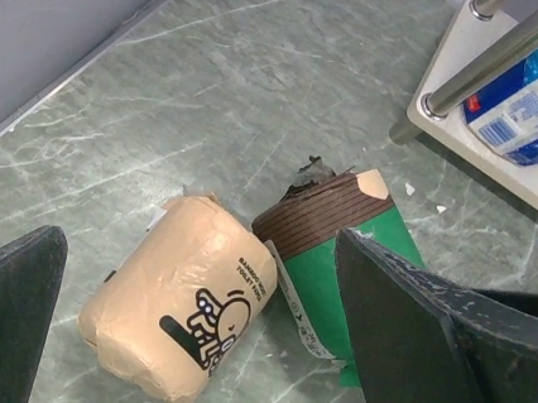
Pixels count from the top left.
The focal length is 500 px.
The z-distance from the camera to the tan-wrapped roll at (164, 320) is 31 centimetres.
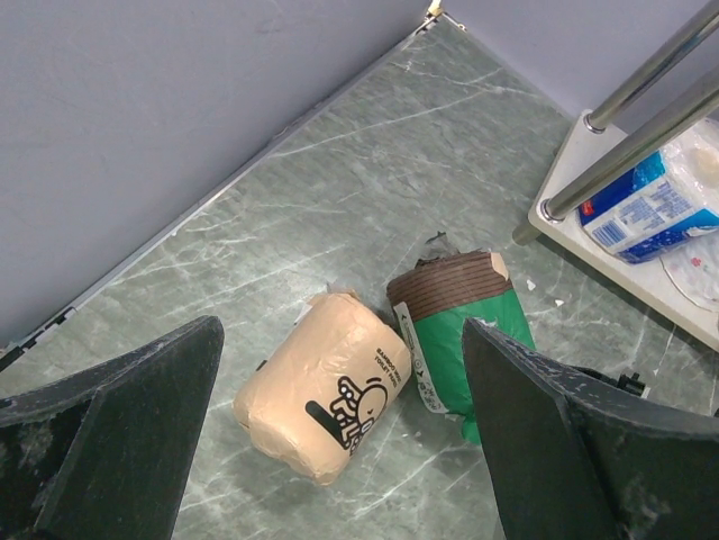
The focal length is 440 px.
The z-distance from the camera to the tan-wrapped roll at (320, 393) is 31 centimetres.
